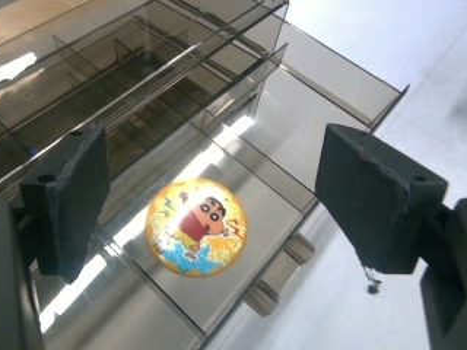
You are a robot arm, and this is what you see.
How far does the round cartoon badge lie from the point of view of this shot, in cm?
about 13.3 cm
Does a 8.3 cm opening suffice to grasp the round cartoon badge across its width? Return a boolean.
true
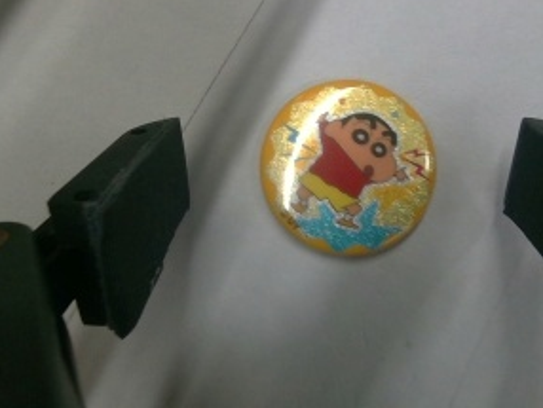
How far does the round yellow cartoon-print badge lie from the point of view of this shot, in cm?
about 10.2 cm
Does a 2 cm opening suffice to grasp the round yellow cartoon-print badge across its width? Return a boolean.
false
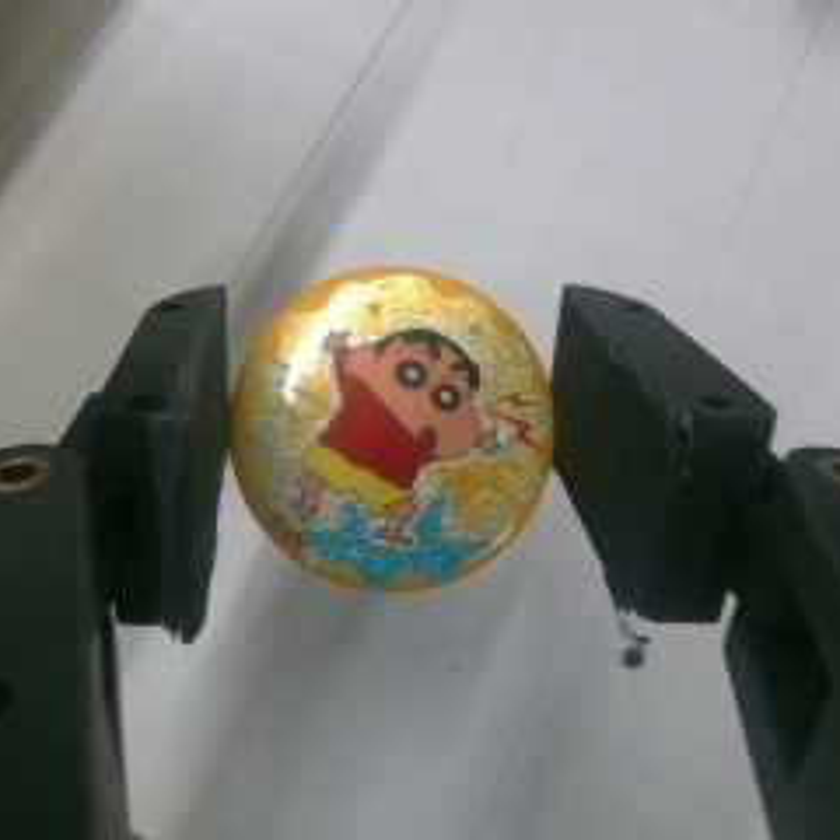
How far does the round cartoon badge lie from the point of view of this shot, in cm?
about 9.3 cm
